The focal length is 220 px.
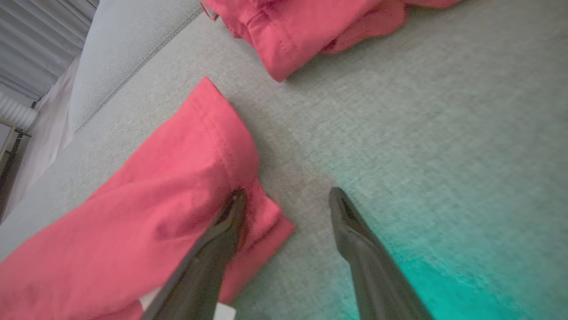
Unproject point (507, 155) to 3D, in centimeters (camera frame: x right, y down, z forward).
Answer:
(8.0, -0.8, 7.5)

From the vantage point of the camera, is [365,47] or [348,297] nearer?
[348,297]

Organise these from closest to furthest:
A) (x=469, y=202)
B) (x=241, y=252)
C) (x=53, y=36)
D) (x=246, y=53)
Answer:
(x=469, y=202)
(x=241, y=252)
(x=246, y=53)
(x=53, y=36)

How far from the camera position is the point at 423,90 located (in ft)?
0.310

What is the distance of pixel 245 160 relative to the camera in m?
0.109

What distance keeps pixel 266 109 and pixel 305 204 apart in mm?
62

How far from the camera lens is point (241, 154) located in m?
0.108

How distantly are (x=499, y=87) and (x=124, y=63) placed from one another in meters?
0.532

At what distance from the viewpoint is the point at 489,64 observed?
8.8cm

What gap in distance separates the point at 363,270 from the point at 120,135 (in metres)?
0.217

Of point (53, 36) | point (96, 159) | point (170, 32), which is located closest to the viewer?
point (96, 159)

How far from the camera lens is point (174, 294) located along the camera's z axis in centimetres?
6.0

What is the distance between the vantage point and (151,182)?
113 mm

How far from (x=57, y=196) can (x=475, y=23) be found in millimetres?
339

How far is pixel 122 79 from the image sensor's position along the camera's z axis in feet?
1.325

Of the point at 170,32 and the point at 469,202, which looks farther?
the point at 170,32

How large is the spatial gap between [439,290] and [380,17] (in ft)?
0.388

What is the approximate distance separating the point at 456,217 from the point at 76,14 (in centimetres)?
380.2

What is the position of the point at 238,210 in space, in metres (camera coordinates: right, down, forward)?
(-0.020, 0.014, 0.096)

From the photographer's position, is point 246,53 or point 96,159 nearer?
point 246,53

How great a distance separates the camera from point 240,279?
3.75 inches

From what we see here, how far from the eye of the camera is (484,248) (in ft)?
0.227

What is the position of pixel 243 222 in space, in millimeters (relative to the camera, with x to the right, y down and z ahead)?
(-19, 20, 100)
